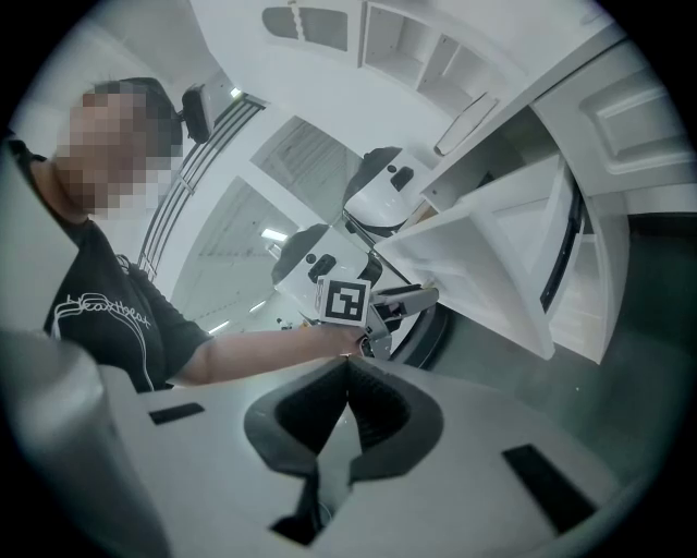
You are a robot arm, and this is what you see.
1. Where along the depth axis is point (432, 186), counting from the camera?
I'd say 1.2 ft.
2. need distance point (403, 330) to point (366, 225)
Around 2.3 ft.
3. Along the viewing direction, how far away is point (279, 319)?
18.6 ft.
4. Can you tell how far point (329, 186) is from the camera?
14.1 ft.
